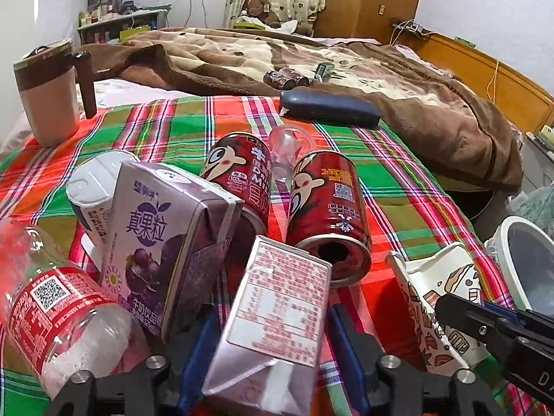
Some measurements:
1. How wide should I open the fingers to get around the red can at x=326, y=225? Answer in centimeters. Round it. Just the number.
4
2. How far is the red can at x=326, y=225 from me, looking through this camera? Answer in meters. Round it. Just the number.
0.13
